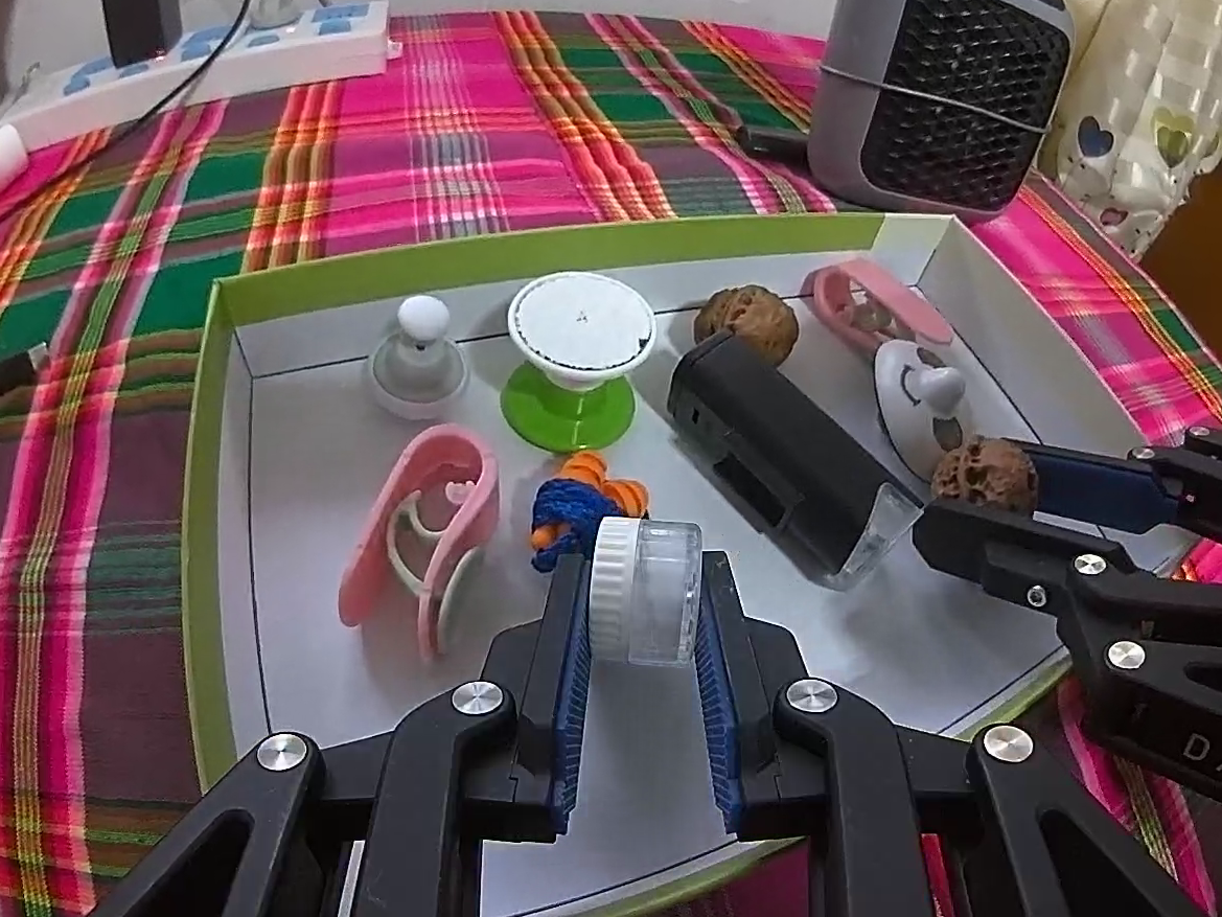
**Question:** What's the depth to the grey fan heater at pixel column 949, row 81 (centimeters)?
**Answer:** 21.7 cm

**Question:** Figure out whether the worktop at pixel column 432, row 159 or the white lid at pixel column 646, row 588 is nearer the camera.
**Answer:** The white lid

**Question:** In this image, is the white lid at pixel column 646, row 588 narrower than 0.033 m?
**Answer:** Yep

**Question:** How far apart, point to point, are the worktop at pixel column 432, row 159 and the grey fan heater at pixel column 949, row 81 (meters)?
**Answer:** 0.214 m

